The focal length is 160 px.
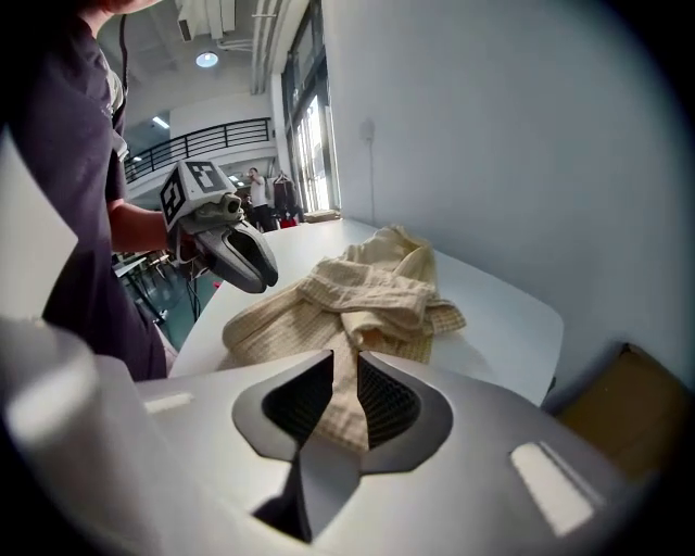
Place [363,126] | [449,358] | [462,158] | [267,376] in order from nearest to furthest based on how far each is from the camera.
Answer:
1. [267,376]
2. [449,358]
3. [462,158]
4. [363,126]

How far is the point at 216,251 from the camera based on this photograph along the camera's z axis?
0.161 m

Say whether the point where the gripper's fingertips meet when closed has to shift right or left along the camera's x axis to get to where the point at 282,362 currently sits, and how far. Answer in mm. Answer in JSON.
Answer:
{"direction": "left", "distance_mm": 29}

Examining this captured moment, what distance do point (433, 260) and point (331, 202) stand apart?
1.920 m

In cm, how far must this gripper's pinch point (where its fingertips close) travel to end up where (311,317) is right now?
11.8

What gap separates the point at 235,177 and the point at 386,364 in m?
6.031

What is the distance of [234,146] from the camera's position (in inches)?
137.14

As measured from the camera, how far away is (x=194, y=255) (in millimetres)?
169

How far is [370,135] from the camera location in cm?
67.2

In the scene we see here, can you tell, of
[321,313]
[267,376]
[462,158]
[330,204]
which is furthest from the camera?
[330,204]

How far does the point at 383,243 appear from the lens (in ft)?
1.376

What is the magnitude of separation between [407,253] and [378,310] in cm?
25.7

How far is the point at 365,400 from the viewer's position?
3.60 inches

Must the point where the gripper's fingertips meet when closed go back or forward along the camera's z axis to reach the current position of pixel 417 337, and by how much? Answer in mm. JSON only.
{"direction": "forward", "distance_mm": 76}

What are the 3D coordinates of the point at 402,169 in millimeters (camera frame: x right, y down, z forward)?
(228, -424, 596)

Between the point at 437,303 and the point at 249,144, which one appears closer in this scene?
the point at 437,303

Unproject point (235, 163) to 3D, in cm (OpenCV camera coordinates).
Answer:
(-331.6, -323.9, 377.3)

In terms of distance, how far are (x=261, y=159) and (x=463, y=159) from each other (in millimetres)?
5599

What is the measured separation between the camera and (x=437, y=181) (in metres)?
0.483

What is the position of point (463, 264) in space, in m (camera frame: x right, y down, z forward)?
(0.301, -0.021, 0.374)

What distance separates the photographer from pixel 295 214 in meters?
3.562

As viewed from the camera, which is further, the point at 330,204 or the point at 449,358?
the point at 330,204

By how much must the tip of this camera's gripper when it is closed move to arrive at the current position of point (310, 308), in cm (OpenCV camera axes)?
(-4.6, -0.1, 12.1)

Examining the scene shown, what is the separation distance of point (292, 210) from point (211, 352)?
3783 mm

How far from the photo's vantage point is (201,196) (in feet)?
0.475

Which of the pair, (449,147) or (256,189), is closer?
(449,147)

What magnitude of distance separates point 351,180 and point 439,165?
0.617 meters
